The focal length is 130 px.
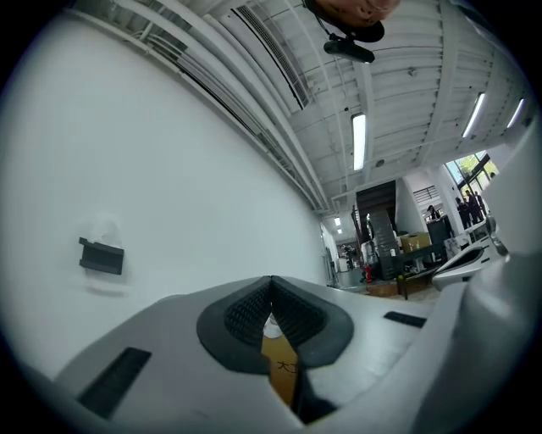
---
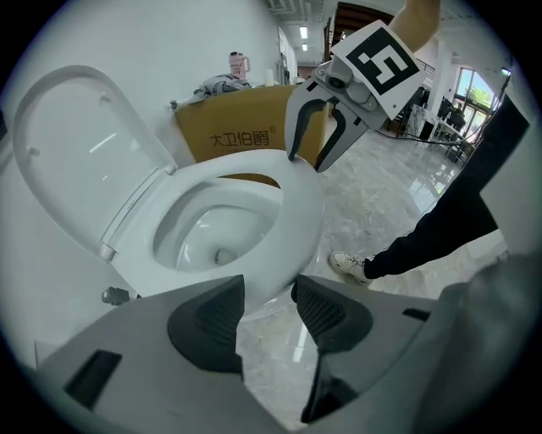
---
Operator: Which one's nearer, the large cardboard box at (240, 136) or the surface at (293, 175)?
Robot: The surface at (293, 175)
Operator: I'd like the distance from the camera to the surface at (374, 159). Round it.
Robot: ~42 inches
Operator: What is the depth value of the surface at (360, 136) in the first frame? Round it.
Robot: ~54 inches
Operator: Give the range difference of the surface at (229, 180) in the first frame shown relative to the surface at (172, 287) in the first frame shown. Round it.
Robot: ~22 inches
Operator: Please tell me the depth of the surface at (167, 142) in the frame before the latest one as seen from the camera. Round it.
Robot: ~24 inches
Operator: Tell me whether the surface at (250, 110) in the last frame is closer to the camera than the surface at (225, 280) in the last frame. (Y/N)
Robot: N
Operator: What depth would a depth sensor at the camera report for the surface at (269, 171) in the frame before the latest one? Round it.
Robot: ~71 inches
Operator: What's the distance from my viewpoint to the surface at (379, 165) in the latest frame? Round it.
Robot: ~39 inches
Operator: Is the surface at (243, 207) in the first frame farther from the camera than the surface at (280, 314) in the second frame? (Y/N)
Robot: Y
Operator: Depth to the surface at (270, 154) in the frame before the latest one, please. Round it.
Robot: ~66 inches
